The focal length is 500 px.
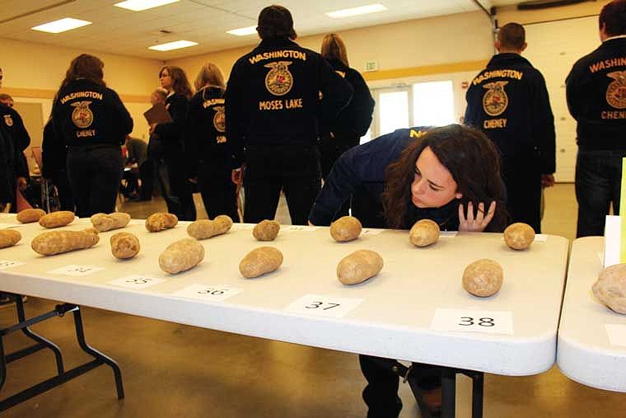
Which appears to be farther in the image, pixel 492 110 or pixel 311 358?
pixel 492 110

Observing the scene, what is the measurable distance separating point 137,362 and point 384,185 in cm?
120

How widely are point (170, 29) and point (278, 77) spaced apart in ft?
21.5

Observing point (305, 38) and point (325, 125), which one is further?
point (305, 38)

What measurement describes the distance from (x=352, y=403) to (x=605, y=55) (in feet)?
6.03

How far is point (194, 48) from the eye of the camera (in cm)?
950

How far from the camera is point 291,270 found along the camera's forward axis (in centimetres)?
97

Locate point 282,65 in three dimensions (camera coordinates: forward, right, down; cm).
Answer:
(217, -13, -62)

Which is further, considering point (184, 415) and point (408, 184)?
point (184, 415)

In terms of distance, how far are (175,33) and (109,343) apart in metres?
7.10

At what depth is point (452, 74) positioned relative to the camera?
25.6ft

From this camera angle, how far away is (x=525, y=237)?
104 centimetres

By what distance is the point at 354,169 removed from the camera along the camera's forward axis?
160 centimetres

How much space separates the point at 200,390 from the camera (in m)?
1.73

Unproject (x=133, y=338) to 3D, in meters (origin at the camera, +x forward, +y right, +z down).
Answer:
(2.22, -0.79, 0.57)

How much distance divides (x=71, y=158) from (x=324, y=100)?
145 cm

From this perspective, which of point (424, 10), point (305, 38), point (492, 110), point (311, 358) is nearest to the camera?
point (311, 358)

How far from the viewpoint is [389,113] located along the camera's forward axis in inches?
340

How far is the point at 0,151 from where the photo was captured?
285 cm

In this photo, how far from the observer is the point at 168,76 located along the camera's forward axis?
3494 millimetres

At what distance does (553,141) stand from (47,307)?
2718 mm

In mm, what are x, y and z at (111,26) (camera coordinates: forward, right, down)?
(7555, -3020, -2730)

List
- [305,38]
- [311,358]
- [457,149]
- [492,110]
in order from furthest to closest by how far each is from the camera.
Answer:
1. [305,38]
2. [492,110]
3. [311,358]
4. [457,149]
